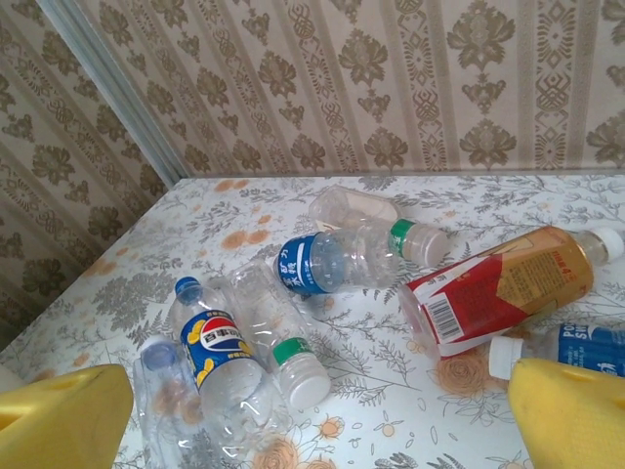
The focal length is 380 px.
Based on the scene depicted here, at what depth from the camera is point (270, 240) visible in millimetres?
538

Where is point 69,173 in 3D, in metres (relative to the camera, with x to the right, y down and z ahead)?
(-0.444, -0.110, 0.683)

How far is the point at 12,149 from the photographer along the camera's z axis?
23.98 inches

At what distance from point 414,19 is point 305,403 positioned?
1.377 feet

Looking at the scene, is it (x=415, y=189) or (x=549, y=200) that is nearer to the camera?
(x=549, y=200)

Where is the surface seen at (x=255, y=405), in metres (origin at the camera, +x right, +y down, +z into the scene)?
(-0.049, 0.139, 0.307)

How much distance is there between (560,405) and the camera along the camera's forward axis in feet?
0.251

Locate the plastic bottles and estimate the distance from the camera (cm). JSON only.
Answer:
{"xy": [342, 259], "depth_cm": 38.3}

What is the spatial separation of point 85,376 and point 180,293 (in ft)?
1.270

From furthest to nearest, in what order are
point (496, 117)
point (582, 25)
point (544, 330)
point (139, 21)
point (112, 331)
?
1. point (139, 21)
2. point (112, 331)
3. point (496, 117)
4. point (582, 25)
5. point (544, 330)

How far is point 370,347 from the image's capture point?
36.0cm

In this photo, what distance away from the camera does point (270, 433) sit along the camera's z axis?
0.305 m

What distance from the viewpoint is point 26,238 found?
63.5 cm

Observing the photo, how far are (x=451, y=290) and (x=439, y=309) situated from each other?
0.056ft

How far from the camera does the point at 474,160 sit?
0.520 m

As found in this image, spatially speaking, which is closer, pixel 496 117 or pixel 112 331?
pixel 496 117

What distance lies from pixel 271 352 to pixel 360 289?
12.2cm

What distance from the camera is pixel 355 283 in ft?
1.260
